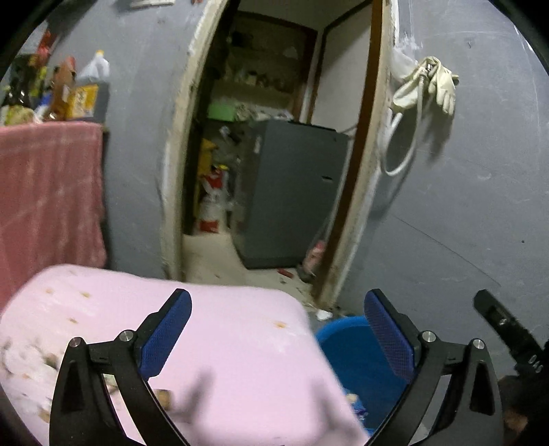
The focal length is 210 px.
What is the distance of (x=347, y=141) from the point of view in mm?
1093

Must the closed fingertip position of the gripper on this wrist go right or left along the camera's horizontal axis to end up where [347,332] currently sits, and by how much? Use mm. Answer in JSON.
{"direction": "right", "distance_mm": 150}

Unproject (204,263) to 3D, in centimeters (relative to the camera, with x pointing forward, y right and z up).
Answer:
(121.0, -42.9, -19.5)

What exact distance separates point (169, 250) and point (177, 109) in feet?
1.53

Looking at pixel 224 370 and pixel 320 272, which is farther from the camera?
pixel 320 272

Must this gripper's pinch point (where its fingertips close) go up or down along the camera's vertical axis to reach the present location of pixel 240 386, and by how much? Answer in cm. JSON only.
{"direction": "down", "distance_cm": 11.2}

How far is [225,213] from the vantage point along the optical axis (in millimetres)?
1603

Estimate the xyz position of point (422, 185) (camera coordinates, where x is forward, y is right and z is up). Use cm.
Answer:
(63.2, 54.8, 17.2)

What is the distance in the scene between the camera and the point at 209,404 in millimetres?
132

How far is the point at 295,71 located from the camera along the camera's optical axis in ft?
5.13

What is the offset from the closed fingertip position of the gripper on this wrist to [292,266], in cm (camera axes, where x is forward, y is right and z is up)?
(118.7, 10.5, -18.7)

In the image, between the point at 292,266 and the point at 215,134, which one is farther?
the point at 215,134

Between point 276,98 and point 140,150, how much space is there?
5.172 feet

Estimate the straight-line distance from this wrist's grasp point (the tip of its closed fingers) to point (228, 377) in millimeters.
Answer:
121

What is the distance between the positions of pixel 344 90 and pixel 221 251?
1386mm

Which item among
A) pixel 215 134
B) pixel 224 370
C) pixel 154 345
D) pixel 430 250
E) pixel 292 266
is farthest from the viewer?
pixel 215 134

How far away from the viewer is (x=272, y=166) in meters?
1.00

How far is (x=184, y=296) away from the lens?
0.10 m

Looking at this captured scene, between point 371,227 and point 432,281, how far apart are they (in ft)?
1.19

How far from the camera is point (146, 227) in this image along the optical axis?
1.968ft

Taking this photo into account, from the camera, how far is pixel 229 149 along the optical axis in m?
1.50

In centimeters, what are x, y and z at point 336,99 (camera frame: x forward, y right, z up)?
(123.2, 43.0, 93.3)

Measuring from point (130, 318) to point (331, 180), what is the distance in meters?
1.15

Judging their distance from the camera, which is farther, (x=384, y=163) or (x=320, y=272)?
(x=320, y=272)

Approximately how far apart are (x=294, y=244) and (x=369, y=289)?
0.52m

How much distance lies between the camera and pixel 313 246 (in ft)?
4.10

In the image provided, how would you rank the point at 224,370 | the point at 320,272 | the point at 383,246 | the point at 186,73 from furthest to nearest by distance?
the point at 320,272
the point at 383,246
the point at 186,73
the point at 224,370
